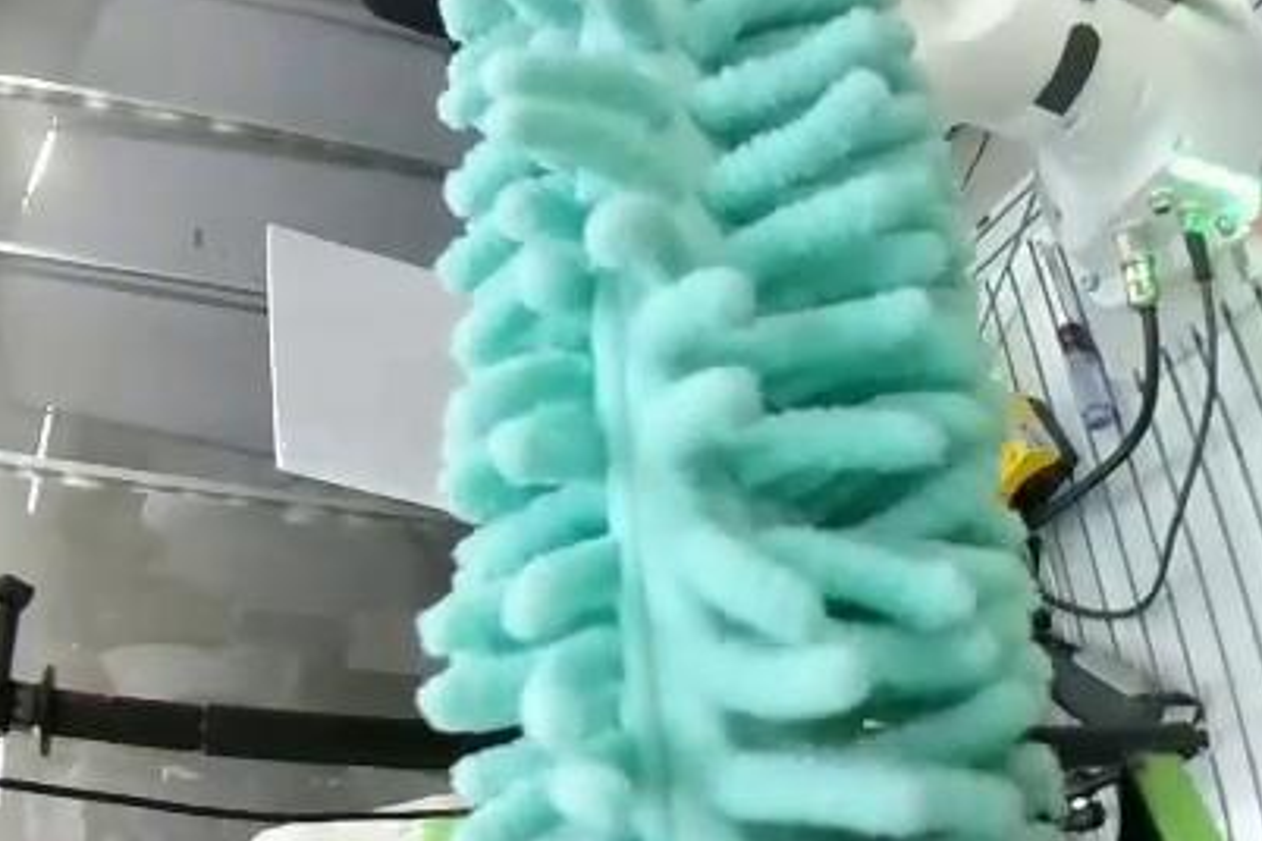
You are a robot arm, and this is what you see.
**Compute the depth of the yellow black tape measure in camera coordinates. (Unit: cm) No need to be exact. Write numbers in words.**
Eighty-three centimetres

